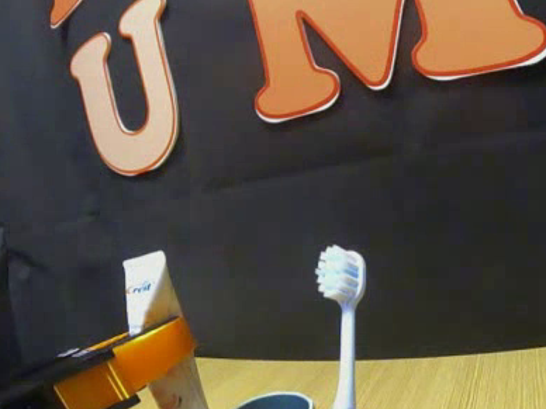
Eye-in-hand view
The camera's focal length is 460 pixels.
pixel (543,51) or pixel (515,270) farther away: pixel (515,270)
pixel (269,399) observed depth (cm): 34.4
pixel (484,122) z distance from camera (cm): 42.6
